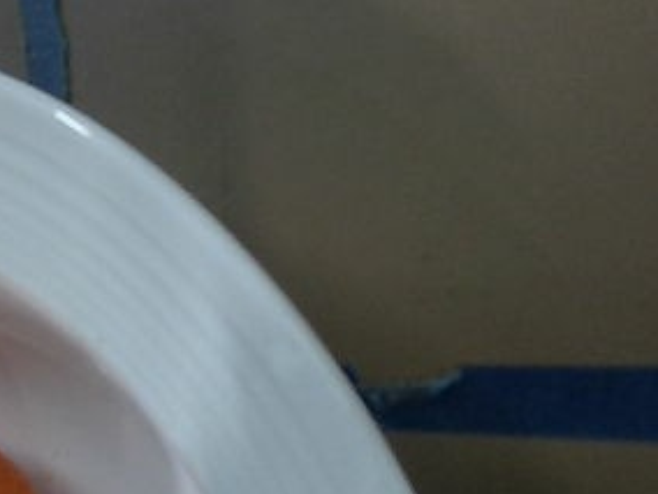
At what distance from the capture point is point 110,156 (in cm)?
13.8

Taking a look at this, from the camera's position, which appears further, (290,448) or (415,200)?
(415,200)

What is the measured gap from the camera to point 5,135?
148 mm

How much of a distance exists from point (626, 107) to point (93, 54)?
89mm

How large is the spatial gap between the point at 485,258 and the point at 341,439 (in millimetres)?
39

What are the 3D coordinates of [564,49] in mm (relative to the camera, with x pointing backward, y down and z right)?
(-145, -25, 30)

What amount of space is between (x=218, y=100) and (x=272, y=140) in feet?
0.038

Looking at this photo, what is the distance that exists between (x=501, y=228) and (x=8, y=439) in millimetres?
96

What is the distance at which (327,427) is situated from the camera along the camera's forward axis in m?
0.128

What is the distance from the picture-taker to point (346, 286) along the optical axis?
16.4 centimetres

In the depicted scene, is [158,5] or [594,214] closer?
[594,214]

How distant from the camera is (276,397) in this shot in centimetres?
13.2

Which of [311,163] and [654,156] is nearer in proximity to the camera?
[654,156]

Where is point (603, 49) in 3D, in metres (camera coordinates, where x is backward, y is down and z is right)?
(-0.143, -0.025, 0.034)

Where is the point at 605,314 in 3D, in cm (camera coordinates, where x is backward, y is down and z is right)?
(-14.6, 0.9, 3.6)

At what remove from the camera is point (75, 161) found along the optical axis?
0.465 ft

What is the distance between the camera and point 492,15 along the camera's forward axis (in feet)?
0.489

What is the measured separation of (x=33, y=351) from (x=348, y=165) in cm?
6.1

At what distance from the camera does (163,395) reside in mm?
145

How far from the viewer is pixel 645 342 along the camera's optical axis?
0.471 ft
